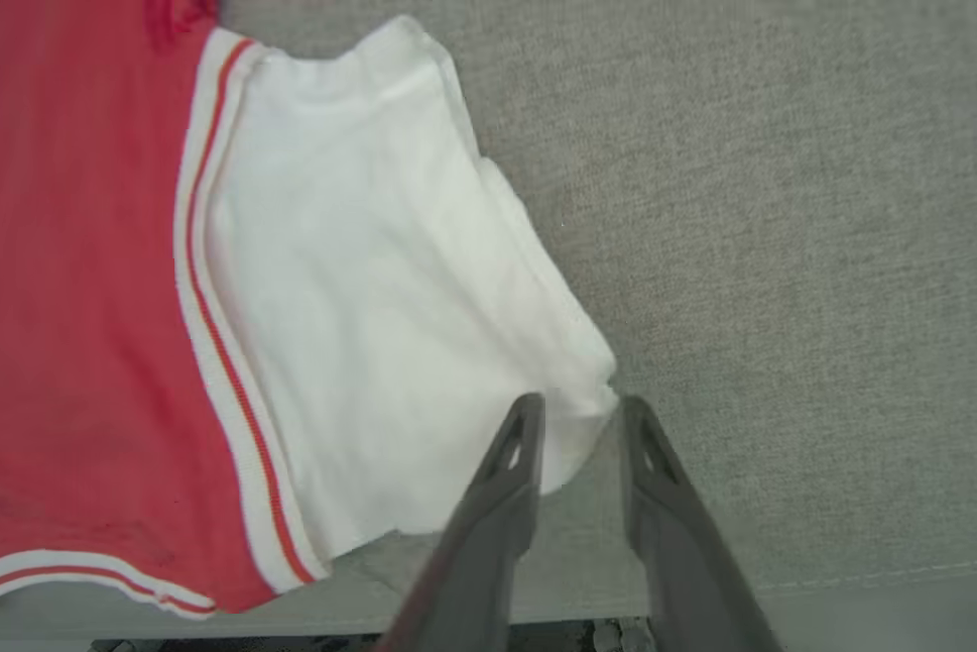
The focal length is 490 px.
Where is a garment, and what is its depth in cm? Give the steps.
Location: (133, 467)
Edges: (264, 47), (264, 601)
Size in pixels = 601 - 47 = 554 px
Physical size: about 16.3 cm
Distance from the camera = focal length * physical size / size in pixels = 490 * 16.3 / 554 = 14.4 cm
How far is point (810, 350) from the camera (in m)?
0.136
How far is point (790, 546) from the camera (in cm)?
15.3
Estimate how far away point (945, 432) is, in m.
0.137
